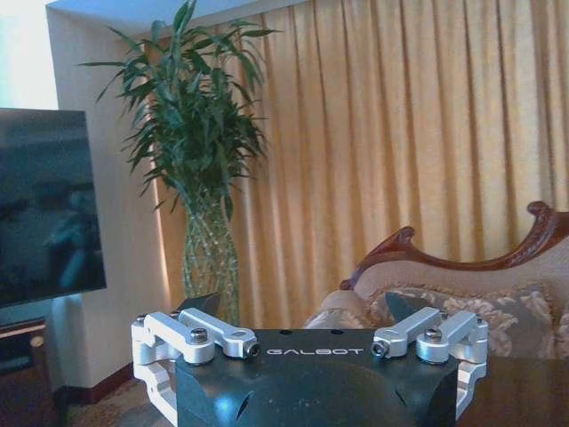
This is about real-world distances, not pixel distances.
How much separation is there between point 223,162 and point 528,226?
1725 millimetres

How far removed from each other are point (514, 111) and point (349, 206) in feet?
3.506

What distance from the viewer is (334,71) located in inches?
88.85

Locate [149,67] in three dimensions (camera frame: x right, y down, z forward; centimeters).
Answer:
(-66.8, -73.6, 170.3)

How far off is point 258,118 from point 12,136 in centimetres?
133.6

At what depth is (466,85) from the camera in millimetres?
2033

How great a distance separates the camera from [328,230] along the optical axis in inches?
93.28

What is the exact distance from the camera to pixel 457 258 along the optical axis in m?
2.122

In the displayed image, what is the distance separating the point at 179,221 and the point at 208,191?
0.946 meters

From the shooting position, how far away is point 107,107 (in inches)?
89.01

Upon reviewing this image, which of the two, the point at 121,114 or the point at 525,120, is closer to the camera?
the point at 525,120

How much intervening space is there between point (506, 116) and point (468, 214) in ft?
1.941

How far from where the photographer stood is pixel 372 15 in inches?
85.30

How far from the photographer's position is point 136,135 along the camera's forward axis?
173.0cm

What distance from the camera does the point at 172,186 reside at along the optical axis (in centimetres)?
185.8

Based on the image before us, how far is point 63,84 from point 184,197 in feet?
3.331

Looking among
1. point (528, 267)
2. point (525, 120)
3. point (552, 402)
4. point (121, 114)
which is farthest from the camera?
point (121, 114)

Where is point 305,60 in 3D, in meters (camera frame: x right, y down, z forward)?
(0.126, -1.035, 2.306)

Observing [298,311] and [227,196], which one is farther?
[298,311]

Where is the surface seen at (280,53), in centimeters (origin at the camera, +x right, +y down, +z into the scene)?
(-3.9, -110.3, 235.1)

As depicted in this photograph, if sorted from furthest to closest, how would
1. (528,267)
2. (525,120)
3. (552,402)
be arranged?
(525,120) > (528,267) > (552,402)

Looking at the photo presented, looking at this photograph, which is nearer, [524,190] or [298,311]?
[524,190]

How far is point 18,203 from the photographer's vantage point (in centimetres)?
168.4
